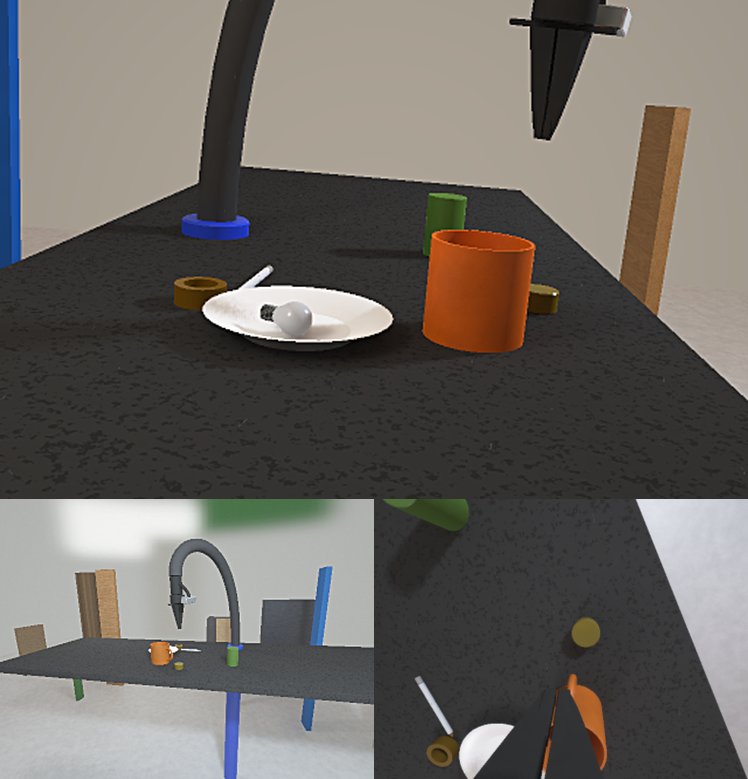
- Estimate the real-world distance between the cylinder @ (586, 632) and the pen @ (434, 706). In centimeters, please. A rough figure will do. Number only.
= 29
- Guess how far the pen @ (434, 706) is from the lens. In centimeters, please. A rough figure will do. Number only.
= 35
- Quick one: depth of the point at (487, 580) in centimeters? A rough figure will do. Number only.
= 29
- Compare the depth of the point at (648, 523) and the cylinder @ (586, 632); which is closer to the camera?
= cylinder @ (586, 632)
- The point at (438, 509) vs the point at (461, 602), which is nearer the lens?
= point at (438, 509)
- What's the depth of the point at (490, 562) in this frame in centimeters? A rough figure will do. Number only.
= 28
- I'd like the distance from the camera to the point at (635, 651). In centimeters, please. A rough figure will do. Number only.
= 29
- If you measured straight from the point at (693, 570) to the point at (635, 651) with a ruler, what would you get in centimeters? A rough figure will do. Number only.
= 107
